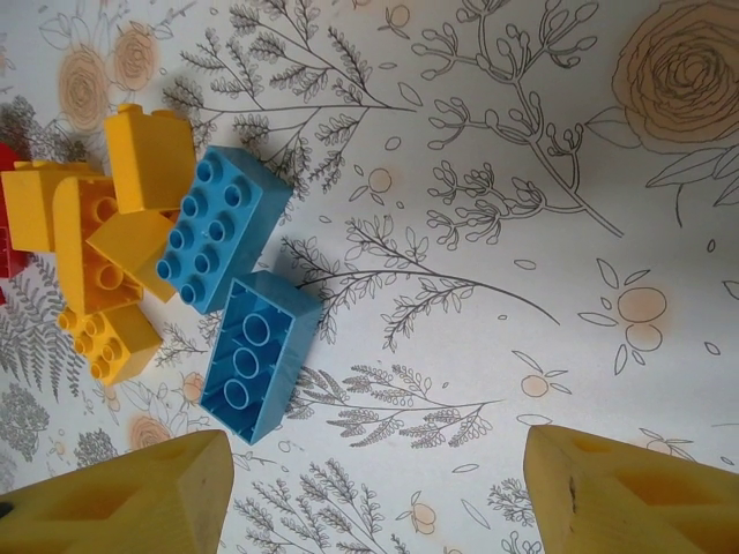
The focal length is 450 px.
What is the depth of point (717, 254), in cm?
12.4
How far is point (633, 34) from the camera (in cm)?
12.4
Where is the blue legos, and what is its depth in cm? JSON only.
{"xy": [238, 293], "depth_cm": 17.6}
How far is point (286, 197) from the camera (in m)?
0.181
